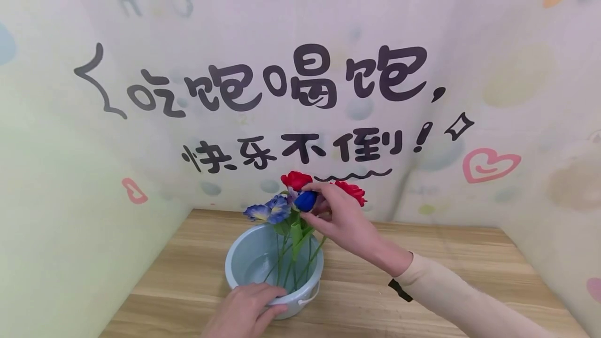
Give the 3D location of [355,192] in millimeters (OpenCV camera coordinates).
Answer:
(101, 48, 422)

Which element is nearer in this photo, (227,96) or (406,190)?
(227,96)

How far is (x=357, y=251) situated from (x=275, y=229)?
0.237 meters

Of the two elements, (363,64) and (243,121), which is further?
(243,121)

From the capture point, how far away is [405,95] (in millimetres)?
440

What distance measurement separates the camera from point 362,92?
0.447 m

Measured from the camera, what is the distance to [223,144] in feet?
1.817

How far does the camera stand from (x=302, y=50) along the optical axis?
1.366ft

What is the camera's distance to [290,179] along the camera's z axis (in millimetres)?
546

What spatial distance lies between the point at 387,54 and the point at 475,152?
359 mm

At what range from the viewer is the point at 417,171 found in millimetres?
600

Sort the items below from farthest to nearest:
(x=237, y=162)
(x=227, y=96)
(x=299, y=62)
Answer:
(x=237, y=162) > (x=227, y=96) > (x=299, y=62)

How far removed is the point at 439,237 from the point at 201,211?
0.782 m

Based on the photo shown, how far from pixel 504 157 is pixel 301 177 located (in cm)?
48.8

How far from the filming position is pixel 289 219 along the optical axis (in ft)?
1.647

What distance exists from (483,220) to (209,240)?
0.820 m

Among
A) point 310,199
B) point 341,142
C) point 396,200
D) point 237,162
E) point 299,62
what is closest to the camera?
point 310,199

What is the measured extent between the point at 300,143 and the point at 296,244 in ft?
0.859

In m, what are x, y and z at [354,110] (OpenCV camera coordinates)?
(0.113, -0.137, 0.477)

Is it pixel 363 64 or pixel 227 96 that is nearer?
pixel 363 64

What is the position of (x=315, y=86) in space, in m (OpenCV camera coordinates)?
(0.028, -0.184, 0.455)

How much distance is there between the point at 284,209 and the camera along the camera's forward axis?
1.617 feet

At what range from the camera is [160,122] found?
538mm
